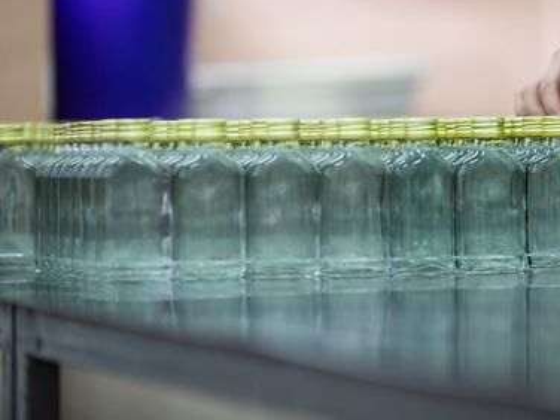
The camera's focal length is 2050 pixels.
[request] Width of the clear glass bottle at (206, 203) please. In meters, please. Answer in JSON.
[reply] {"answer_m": 0.07}
[request] I need the width of the glass bottle at (350, 201). In meters, please. Answer in JSON.
[reply] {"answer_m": 0.06}
[request] Which of the purple plastic container at (121, 42) and the clear glass bottle at (206, 203) is at the front, depth-wise? Answer in JSON.
[reply] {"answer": "clear glass bottle"}
[request] I need the length of the clear glass bottle at (206, 203). In meters, please. Answer in JSON.
[reply] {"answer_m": 0.15}
[request] From the image, estimate how long the glass bottle at (350, 201) really is. In meters, please. Answer in JSON.
[reply] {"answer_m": 0.14}
